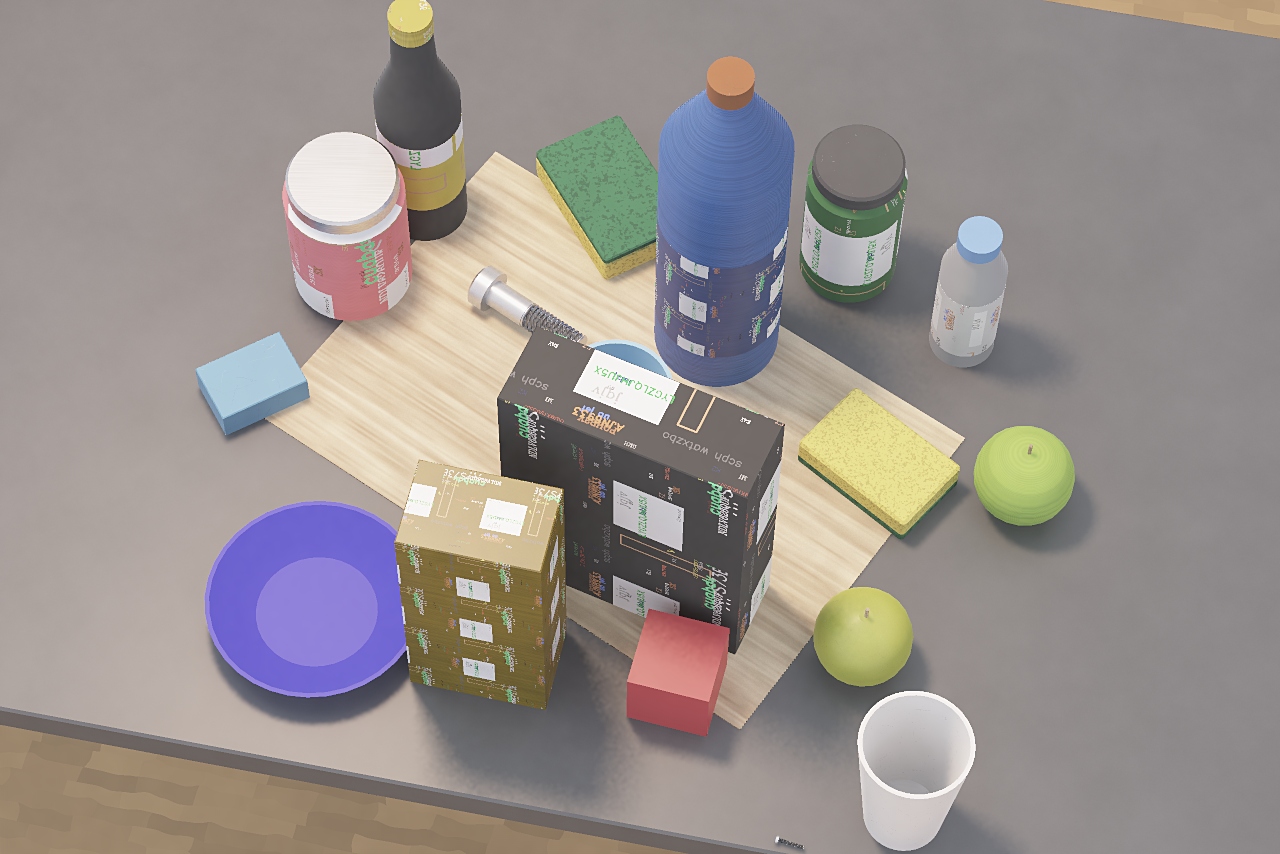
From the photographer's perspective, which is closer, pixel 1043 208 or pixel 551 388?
pixel 551 388

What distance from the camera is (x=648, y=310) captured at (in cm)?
236.7

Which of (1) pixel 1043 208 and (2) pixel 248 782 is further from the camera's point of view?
(2) pixel 248 782

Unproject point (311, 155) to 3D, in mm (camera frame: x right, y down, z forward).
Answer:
(-225, -186, 2278)

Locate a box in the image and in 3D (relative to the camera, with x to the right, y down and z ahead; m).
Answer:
(646, 481), at (0.004, 0.034, 2.080)

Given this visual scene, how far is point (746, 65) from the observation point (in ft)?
6.86

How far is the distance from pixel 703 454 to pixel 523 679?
22.4 centimetres

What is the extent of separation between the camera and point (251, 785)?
114.09 inches

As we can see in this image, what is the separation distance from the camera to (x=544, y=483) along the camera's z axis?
7.035ft

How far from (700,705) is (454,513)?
0.743 ft

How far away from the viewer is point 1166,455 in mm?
2314

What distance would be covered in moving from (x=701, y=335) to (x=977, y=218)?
0.669 ft

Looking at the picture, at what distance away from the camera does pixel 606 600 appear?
88.57 inches

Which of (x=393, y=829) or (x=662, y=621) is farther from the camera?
(x=393, y=829)

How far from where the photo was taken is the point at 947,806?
2.11m

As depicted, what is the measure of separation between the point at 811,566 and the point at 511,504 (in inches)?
11.35

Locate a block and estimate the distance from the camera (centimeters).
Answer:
(252, 383), 230.6 centimeters

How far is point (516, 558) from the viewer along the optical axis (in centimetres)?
204.3

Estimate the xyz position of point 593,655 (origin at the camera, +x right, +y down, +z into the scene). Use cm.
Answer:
(-3.1, 15.3, 223.4)
